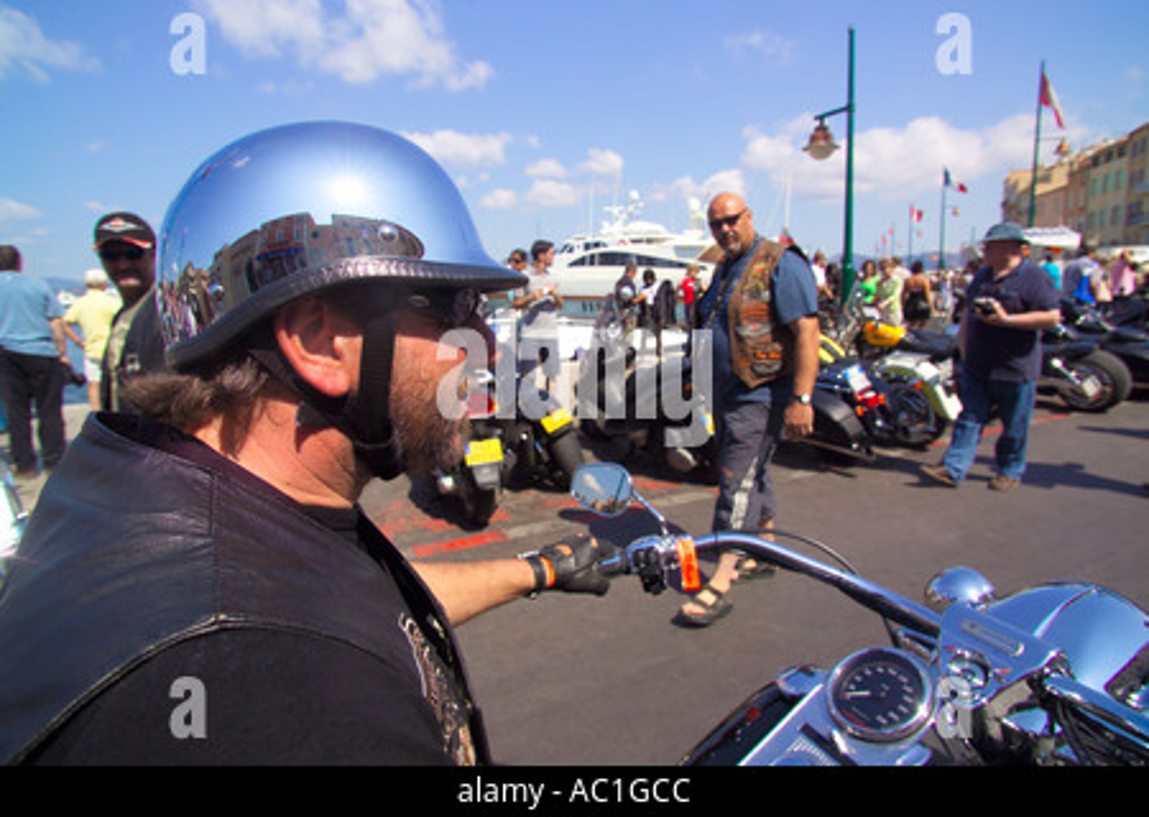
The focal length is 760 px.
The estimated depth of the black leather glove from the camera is 1023 millimetres.
